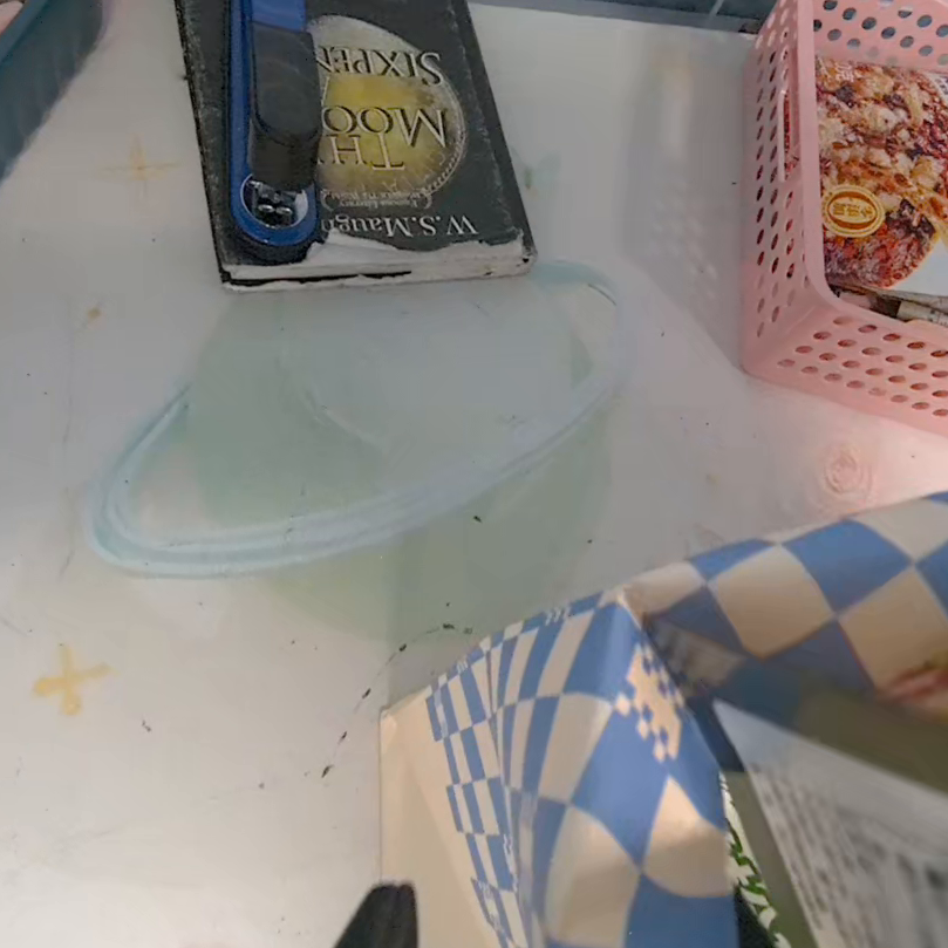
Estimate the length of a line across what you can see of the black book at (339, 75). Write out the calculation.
True span ≈ 14.5 cm
Edge pixels: (193, 100), (478, 52)
Span in pixels = sqrt((478 - 193)^2 + (100 - 52)^2) = 289 px
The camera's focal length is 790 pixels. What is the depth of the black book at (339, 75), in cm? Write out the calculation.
Distance = focal length * true span / span in pixels = 790 * 14.5 / 289 = 39.6 cm
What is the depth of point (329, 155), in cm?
36.9
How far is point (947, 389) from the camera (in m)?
0.430
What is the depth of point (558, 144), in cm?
44.8
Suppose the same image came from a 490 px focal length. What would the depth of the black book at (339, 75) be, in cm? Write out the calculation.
Distance = focal length * true span / span in pixels = 490 * 14.5 / 289 = 24.6 cm
